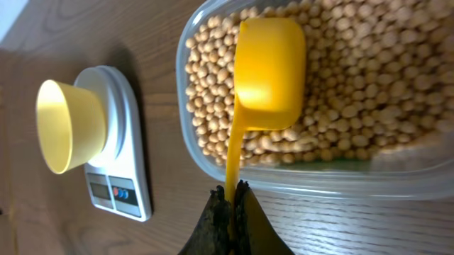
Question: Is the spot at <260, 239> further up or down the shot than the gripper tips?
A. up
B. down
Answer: B.

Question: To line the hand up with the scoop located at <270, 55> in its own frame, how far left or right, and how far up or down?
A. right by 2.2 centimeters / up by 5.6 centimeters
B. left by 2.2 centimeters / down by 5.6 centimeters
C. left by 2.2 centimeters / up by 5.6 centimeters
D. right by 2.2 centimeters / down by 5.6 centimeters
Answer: A.

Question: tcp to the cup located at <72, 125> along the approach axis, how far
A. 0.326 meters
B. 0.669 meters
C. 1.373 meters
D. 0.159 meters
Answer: D.

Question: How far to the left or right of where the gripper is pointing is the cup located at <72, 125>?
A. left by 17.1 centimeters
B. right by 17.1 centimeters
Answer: A.

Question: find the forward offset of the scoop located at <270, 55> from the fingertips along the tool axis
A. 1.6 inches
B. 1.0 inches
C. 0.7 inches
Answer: A.

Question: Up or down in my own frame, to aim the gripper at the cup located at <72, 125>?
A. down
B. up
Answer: A.

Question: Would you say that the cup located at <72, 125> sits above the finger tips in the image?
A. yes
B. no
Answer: A.

